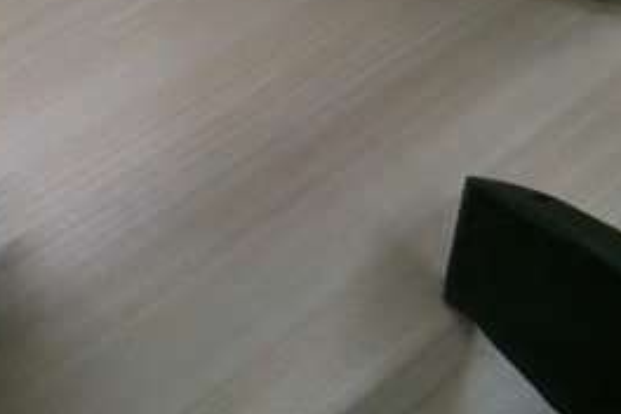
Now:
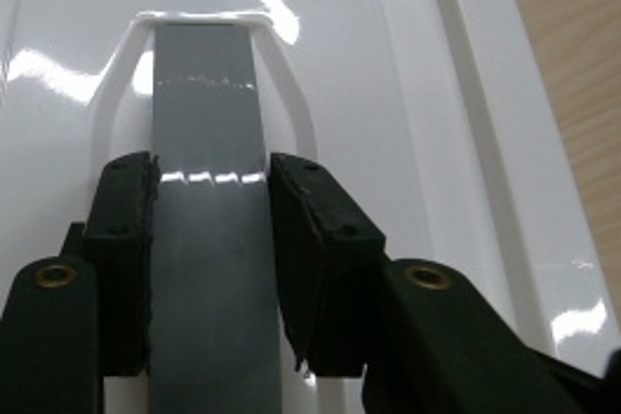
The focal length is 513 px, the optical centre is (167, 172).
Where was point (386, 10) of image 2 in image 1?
out of view
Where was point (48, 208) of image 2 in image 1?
out of view
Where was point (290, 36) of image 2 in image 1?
out of view
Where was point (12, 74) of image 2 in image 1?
out of view
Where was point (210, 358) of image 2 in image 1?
out of view
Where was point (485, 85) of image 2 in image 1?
out of view
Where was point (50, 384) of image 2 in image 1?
on the gripper
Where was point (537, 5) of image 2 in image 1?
out of view
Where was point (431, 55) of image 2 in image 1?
out of view
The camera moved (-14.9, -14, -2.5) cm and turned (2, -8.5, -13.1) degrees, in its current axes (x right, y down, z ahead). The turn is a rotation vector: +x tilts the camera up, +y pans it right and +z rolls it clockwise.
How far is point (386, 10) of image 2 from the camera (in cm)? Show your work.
Match in image 1: out of view, so can't triangulate
Estimated depth ≈ 13.7 cm
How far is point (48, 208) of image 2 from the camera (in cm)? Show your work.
Match in image 1: out of view, so can't triangulate
Estimated depth ≈ 10.5 cm
